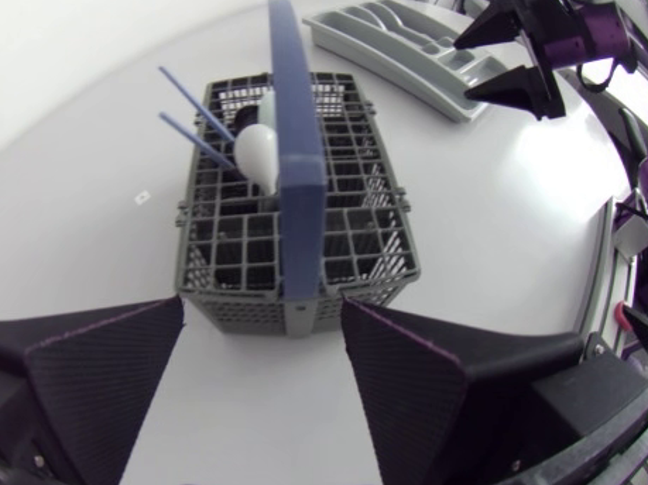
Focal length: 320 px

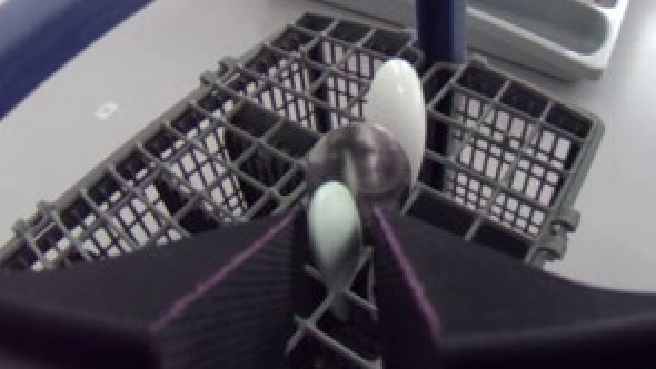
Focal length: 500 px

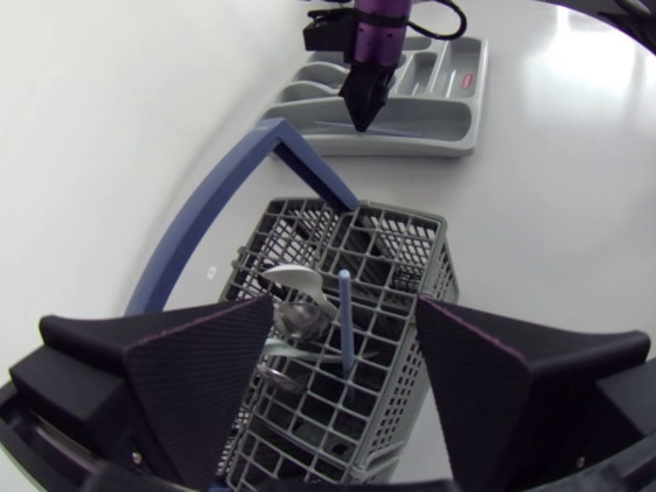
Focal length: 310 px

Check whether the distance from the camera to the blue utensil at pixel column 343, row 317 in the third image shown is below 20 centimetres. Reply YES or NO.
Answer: YES
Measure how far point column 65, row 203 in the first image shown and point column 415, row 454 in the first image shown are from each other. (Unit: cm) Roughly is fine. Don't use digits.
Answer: forty-seven centimetres
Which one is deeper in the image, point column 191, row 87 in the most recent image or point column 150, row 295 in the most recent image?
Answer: point column 191, row 87 in the most recent image
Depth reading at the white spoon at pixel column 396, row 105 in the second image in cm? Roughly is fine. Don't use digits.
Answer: thirteen centimetres
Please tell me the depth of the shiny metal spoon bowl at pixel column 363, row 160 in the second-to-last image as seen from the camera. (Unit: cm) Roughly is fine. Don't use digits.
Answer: twelve centimetres
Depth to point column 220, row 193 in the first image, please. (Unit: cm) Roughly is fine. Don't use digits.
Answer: twenty-two centimetres
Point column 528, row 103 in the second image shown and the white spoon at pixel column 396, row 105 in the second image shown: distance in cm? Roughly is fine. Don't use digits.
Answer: eight centimetres
